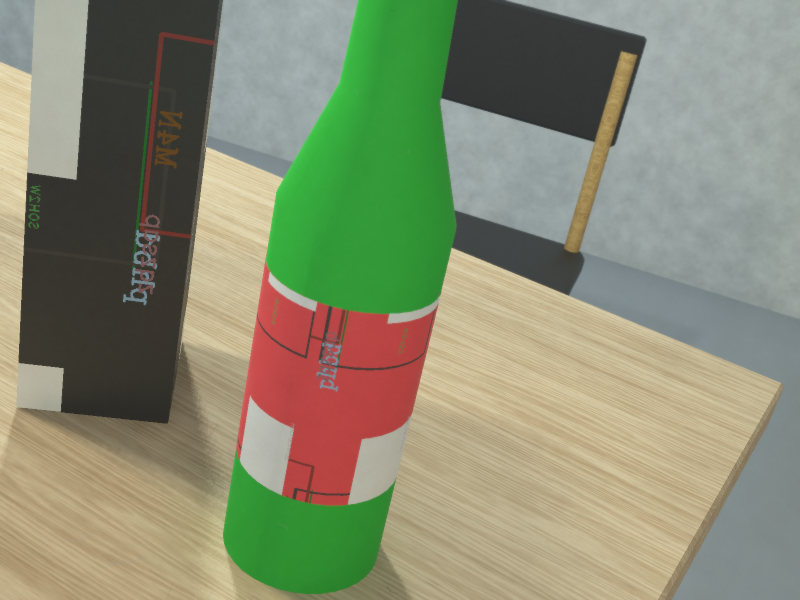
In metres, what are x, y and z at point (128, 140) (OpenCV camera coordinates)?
(-0.102, -0.060, 0.390)

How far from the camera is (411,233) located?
1.038ft

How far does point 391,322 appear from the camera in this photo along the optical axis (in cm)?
32.8

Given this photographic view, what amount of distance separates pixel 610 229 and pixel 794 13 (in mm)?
782

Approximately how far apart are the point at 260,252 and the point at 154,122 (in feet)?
0.793

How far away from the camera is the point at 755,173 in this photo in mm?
2937

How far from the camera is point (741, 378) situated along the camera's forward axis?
60.3cm

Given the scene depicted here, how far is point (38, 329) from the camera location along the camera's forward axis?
0.421 metres

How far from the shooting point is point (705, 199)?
3.008m

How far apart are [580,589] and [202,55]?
24.9 cm

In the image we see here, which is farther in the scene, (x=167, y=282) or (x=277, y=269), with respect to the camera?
(x=167, y=282)

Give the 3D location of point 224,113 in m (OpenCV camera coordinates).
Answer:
(-0.577, -0.613, 3.411)

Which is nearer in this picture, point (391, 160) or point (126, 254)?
point (391, 160)

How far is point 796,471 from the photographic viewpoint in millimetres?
2248

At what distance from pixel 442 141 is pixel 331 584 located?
0.539ft

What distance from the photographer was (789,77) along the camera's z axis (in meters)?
2.819

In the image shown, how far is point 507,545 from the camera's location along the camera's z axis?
1.379 ft

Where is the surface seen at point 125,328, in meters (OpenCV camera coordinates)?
(-0.112, 0.012, 0.425)

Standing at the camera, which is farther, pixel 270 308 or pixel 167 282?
pixel 167 282

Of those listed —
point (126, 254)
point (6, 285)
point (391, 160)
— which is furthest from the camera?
point (6, 285)

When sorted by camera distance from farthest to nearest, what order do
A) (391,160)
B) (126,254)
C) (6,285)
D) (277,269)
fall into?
1. (6,285)
2. (126,254)
3. (277,269)
4. (391,160)

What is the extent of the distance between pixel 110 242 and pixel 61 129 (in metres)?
0.048

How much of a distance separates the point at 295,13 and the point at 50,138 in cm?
294.7
